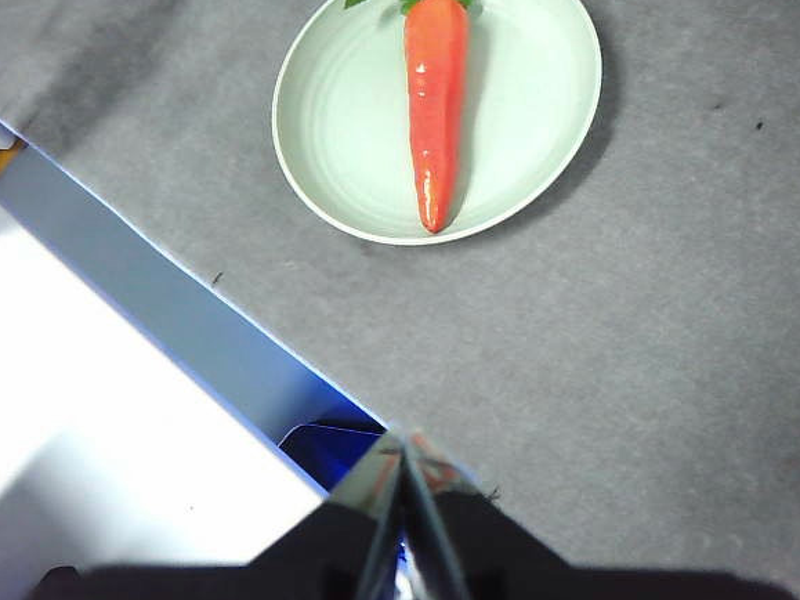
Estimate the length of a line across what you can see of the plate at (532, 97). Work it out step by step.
Real size ≈ 19.4 cm
Opposite edges: (271, 120), (593, 120)
Size in the image = 593 − 271 = 322 px
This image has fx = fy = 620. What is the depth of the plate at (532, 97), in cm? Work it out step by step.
Distance = focal length × real size ÷ size in the image = 620 × 19.4 ÷ 322 = 37.4 cm
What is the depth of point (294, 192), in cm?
40.5
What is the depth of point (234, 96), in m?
0.436
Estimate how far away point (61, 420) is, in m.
0.396
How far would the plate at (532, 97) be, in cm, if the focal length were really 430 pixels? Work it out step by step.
Distance = focal length × real size ÷ size in the image = 430 × 19.4 ÷ 322 = 25.9 cm
